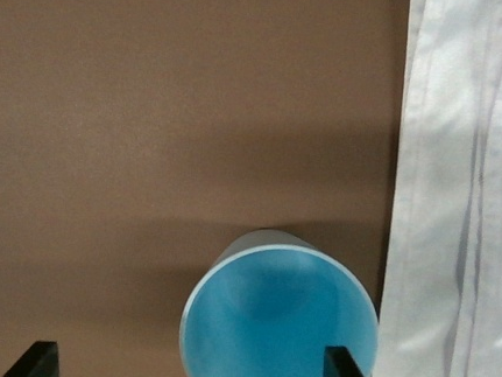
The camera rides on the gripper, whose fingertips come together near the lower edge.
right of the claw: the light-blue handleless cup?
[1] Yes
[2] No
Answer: 1
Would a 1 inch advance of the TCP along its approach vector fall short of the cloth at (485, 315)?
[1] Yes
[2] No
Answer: 1
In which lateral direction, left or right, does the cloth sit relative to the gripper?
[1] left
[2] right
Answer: 2
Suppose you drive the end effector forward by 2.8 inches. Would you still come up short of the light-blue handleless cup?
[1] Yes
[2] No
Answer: 1
